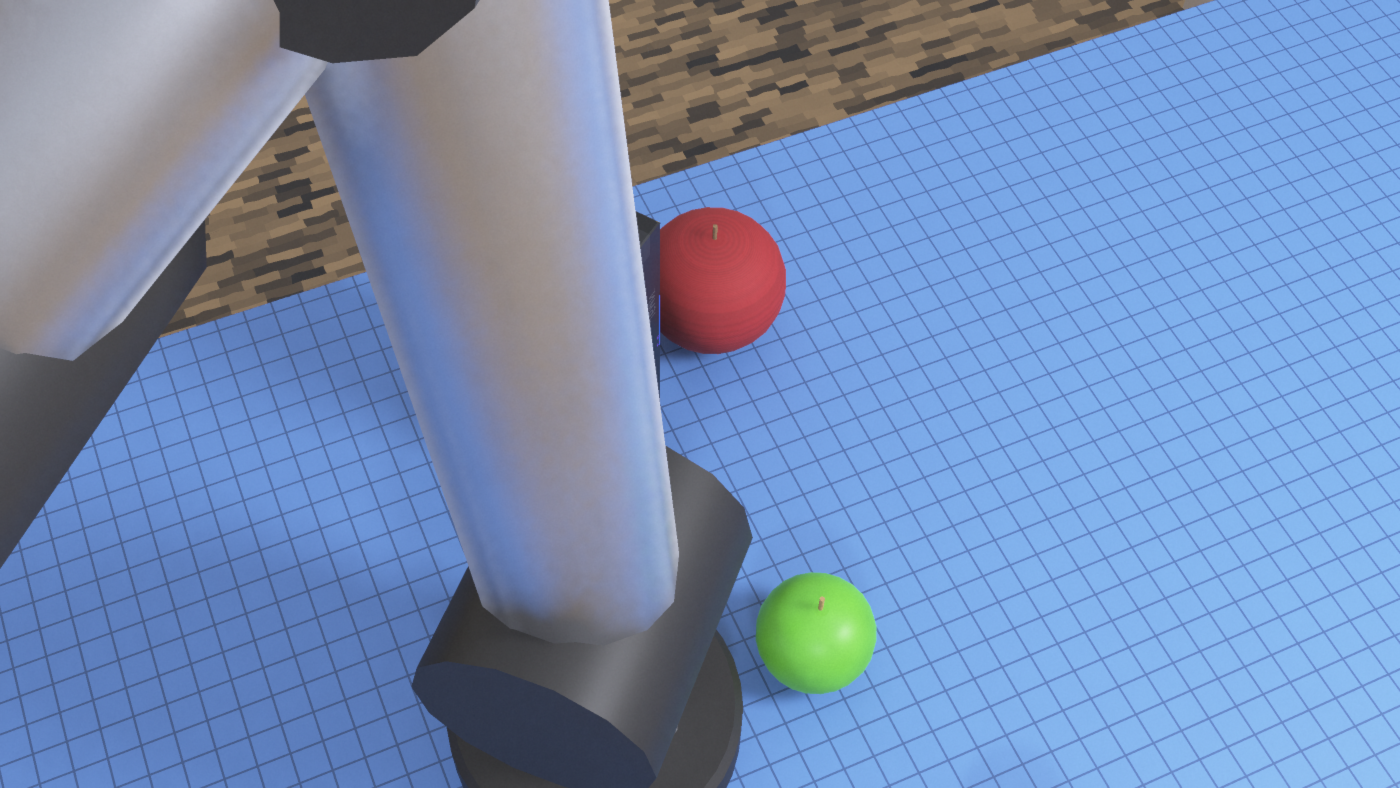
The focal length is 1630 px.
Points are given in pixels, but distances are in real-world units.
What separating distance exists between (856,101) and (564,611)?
179.2 centimetres

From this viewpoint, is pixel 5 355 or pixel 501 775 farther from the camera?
pixel 501 775

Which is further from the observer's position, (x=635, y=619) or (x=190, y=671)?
(x=190, y=671)

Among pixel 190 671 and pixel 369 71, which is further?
pixel 190 671

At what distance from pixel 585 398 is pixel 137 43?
19.6cm

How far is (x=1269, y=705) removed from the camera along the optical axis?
0.822 m

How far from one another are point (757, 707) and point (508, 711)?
0.638 feet

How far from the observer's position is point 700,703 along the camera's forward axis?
0.779 m

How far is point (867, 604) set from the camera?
2.629ft

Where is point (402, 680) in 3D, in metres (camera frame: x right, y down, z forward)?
(-0.150, 0.144, 0.819)

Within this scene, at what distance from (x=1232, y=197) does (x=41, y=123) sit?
0.806 m

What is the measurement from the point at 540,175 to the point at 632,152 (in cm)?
184.5

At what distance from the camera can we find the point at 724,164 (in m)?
1.012

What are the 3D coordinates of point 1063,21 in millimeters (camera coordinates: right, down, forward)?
(537, -551, 2406)

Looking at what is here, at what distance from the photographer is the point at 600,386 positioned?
50.6 centimetres

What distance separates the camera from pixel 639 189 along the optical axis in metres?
1.000

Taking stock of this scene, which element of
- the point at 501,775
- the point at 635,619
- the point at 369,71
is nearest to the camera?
the point at 369,71

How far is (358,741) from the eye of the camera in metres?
0.801

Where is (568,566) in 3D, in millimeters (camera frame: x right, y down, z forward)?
(-47, 62, 581)

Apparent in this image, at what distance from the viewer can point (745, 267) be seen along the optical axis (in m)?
0.879

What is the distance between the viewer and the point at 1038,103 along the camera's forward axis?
1047 millimetres

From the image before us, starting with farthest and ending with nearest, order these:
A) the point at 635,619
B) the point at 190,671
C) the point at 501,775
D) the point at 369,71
the point at 190,671 → the point at 501,775 → the point at 635,619 → the point at 369,71

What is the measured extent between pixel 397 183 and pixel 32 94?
0.094 metres
